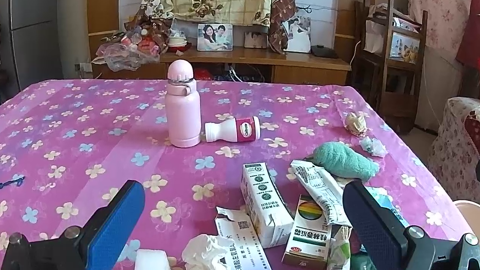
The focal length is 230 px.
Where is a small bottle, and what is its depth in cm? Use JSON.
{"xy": [233, 130], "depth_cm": 46.0}
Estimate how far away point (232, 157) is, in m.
0.437
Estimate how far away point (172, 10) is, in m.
1.553
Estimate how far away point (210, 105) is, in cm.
65.3
